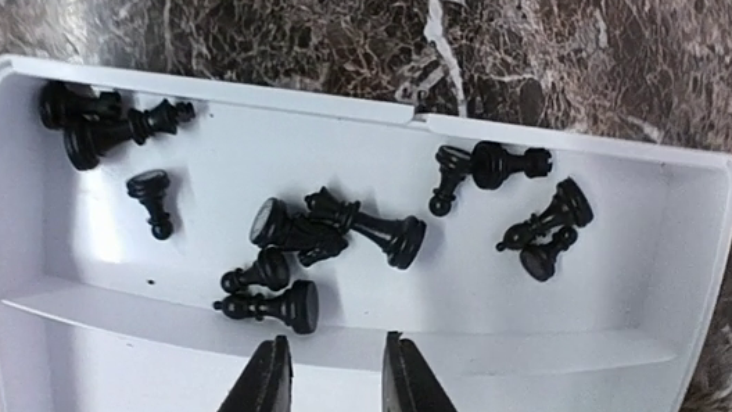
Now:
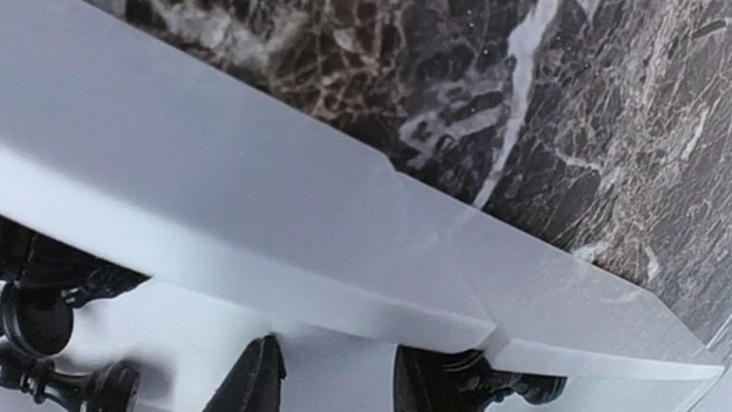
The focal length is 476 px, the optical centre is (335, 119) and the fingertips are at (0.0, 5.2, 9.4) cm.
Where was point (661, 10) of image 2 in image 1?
out of view
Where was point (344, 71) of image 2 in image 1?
[355, 79]
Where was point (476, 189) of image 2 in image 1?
[455, 113]
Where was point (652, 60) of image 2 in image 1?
[522, 4]
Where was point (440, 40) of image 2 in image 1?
[391, 49]
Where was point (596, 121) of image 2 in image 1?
[508, 51]
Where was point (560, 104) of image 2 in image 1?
[476, 51]
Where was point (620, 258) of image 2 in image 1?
[608, 131]
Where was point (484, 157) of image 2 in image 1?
[448, 94]
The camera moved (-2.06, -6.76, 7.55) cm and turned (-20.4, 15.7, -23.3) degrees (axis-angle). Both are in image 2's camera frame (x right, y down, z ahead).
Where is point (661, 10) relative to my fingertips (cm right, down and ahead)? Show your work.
Same point in image 1: out of view, so can't triangulate
Depth by eye ≈ 8.7 cm
Right of the camera ≈ 7.2 cm
Down from the camera ≈ -2.4 cm
From the fingertips = (right, down, depth) − fingertips = (7.2, -2.4, 8.7) − (0.0, 5.2, 9.4) = (7.2, -7.6, -0.7) cm
If I closed now, would that point be between the fingertips? no
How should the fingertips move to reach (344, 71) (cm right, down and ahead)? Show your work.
Same point in image 1: (355, 79)
Lens distortion: small
Without the rotation = (355, 79) rotated by (20.4, -15.7, 23.3) degrees = (274, -119)
Shift in y = -119 − 71 = -190 px
Pixels from centre = -119 − 119 = -238 px
Depth = (focal length × move down − pixels from centre × move ahead) ÷ shift = (476 × (-6.76) − (-238) × 7.55) ÷ (-190) = (-3217.76 − (-1796.9)) ÷ (-190) = -1420.86 ÷ (-190) = 7.5 cm
Right of the camera = (x − centre x) × depth ÷ focal length = (344 − 335) × 7.5 ÷ 476 = 0.1 cm
Down from the camera = (y − centre y) × depth ÷ focal length = (71 − 119) × 7.5 ÷ 476 = -0.8 cm
From the fingertips = (right, down, depth) − fingertips = (0.1, -0.8, 7.5) − (0.0, 5.2, 9.4) = (0.1, -6.0, -1.9) cm
If I closed now, would that point be between the fingertips? no
